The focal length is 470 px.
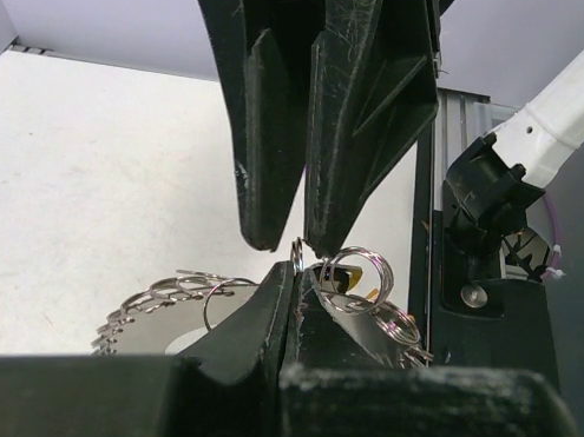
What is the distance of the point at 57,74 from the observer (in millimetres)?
755

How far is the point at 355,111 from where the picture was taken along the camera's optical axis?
0.14m

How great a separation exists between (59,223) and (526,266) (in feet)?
1.87

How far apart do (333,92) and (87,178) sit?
1.828 feet

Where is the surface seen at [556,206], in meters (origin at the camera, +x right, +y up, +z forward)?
(0.360, 0.016, 0.615)

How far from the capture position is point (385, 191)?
0.62 meters

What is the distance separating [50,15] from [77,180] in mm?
364

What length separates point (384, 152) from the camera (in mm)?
167

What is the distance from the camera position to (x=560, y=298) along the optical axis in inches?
20.75

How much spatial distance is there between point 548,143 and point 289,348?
416 millimetres

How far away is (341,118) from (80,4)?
0.79 metres

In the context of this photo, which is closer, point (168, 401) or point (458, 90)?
point (168, 401)

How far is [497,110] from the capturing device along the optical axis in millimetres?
736

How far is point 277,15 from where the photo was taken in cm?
15.6

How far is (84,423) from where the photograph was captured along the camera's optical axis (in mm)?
31

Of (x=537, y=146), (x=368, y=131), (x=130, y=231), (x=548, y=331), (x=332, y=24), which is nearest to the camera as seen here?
(x=332, y=24)

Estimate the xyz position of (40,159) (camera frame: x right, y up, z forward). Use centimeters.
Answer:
(-34.0, 8.0, 63.8)

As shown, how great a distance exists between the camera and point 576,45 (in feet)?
2.12

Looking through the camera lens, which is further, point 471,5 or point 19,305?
point 471,5

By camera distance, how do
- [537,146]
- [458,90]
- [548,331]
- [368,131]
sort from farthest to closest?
[458,90]
[548,331]
[537,146]
[368,131]

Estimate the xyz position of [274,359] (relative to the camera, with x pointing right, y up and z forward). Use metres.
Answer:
(-0.003, -0.024, 0.077)

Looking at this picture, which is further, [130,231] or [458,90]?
[458,90]

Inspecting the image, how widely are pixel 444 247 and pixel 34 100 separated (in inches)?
24.94
